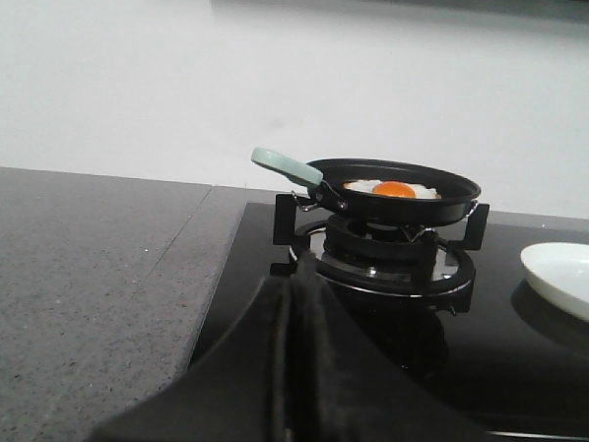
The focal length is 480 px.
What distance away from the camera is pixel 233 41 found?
0.675 metres

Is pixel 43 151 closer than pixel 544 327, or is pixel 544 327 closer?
pixel 544 327

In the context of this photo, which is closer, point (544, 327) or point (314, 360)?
point (314, 360)

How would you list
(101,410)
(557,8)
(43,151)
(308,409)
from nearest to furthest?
(308,409), (101,410), (557,8), (43,151)

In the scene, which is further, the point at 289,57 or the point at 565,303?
the point at 289,57

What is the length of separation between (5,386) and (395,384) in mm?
265

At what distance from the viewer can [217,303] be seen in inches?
14.50

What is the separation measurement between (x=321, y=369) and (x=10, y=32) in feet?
2.526

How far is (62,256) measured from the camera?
0.438 meters

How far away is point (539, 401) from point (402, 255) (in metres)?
0.162

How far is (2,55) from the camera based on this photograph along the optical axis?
681 millimetres

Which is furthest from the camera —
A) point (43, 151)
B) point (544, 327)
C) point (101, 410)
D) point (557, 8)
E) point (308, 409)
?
point (43, 151)

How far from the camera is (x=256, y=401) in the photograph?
0.216 ft

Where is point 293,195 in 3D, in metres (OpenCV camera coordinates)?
(-0.001, -0.024, 0.448)

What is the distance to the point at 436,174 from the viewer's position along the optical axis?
1.640ft

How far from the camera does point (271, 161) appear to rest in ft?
1.109

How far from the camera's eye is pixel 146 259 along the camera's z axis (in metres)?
0.447

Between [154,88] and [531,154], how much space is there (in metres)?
0.567

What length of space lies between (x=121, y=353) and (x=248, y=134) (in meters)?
0.467

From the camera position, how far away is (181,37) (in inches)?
26.51

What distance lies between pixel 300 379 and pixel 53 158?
2.439 ft

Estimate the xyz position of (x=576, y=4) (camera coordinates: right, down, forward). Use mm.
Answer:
(391, -301, 660)

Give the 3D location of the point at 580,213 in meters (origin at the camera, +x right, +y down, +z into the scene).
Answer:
(0.443, -0.013, 0.752)
